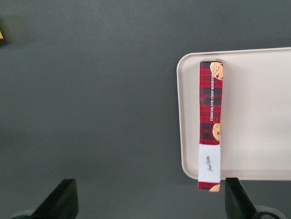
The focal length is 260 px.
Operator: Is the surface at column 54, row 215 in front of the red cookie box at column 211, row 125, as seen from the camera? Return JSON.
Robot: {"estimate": true}
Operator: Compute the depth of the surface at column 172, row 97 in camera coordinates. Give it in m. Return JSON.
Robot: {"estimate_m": 0.523}
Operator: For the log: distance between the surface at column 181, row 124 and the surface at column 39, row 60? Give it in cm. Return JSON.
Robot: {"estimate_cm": 34.2}
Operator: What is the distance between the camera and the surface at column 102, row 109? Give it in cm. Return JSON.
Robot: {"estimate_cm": 56.6}
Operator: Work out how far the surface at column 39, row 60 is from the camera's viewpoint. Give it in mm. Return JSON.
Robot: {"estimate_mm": 578}
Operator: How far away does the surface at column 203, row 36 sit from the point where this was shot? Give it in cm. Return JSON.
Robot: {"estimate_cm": 48.3}
